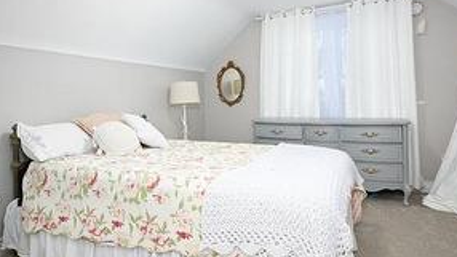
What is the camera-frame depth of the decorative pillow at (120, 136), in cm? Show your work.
Opposite edges: (92, 139), (139, 139)
Real span across the line of sight ≈ 37.3 cm
Apparent span = 139 − 92 = 47 px
Focal length ≈ 320 px
Distance from the camera = focal length × real span ÷ apparent span = 320 × 37.3 ÷ 47 = 254.0 cm
